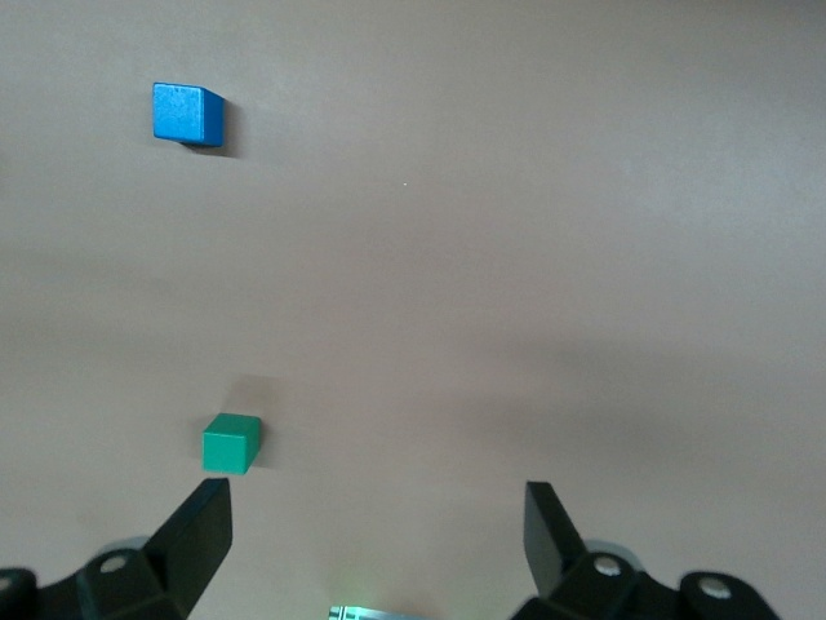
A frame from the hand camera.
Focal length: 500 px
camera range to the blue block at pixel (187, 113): 18 in.
